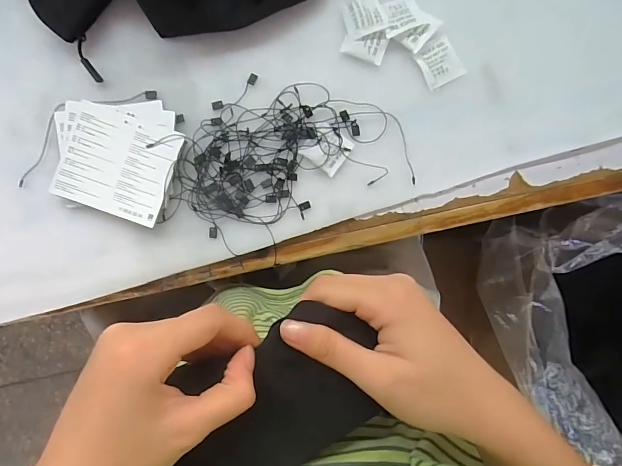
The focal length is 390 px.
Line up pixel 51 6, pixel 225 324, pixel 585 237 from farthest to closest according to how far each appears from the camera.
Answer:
1. pixel 585 237
2. pixel 51 6
3. pixel 225 324

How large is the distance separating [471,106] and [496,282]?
0.311 metres

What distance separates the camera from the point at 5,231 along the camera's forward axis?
0.342 meters

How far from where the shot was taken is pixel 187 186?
13.84 inches

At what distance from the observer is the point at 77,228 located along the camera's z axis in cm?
34.2

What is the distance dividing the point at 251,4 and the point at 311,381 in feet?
1.052

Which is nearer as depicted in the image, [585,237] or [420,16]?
[420,16]

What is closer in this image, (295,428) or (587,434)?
(295,428)

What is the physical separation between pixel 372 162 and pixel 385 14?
14.1cm

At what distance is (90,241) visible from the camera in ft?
1.123

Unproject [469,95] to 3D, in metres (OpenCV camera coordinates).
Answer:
(0.150, -0.131, 0.386)

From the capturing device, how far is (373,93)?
0.377m

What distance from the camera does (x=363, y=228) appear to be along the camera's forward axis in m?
0.383

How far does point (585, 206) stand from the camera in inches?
22.78

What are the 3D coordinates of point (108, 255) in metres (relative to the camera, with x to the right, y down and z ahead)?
(-0.189, 0.022, 0.343)

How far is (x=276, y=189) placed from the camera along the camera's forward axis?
0.362 metres

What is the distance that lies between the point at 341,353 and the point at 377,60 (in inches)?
11.34

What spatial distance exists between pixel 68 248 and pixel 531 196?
17.76 inches

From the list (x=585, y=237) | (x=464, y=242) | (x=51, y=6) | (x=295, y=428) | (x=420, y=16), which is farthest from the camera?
(x=464, y=242)

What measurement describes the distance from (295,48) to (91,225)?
254 millimetres

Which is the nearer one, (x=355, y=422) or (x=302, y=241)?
(x=355, y=422)

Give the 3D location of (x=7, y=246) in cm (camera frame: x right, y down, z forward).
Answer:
(-29.1, 1.3, 34.4)

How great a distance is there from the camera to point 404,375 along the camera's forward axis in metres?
0.194
